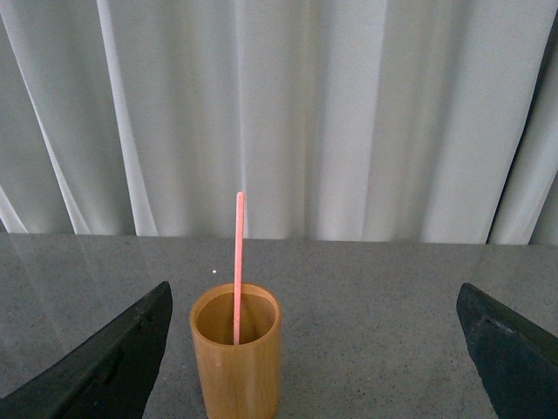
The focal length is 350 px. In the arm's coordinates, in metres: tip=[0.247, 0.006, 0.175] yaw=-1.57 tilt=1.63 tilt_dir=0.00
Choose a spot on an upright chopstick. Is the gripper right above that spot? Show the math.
Upright chopstick: pixel (240, 253)
Spot straight below the gripper: below the image
Error right in the image ≈ -0.049 m
Error up in the image ≈ 0.203 m
Image right, in the arm's axes = (cos(yaw), sin(yaw)) = (cos(-1.57), sin(-1.57)) = (0.001, -1.000)
Image up, in the arm's axes = (-sin(yaw), cos(yaw)) = (1.000, 0.001)
Move = error right * image right + error up * image up = -0.049 * (0.001, -1.000) + 0.203 * (1.000, 0.001) = (0.203, 0.049) m
New position = tip + move = (0.247, 0.006) + (0.203, 0.049) = (0.450, 0.055) m
Length of the move = sqrt(0.203^2 + 0.049^2) = 0.209 m
Lined up (within 0.02 m)? 0.209 >= 0.02, so no
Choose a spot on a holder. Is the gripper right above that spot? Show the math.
Holder: pixel (237, 367)
Spot straight below the gripper: below the image
Error right in the image ≈ -0.047 m
Error up in the image ≈ 0.122 m
Image right, in the arm's axes = (cos(yaw), sin(yaw)) = (cos(-1.57), sin(-1.57)) = (0.001, -1.000)
Image up, in the arm's axes = (-sin(yaw), cos(yaw)) = (1.000, 0.001)
Move = error right * image right + error up * image up = -0.047 * (0.001, -1.000) + 0.122 * (1.000, 0.001) = (0.122, 0.047) m
New position = tip + move = (0.247, 0.006) + (0.122, 0.047) = (0.369, 0.053) m
Length of the move = sqrt(0.122^2 + 0.047^2) = 0.131 m
Lined up (within 0.02 m)? 0.131 >= 0.02, so no
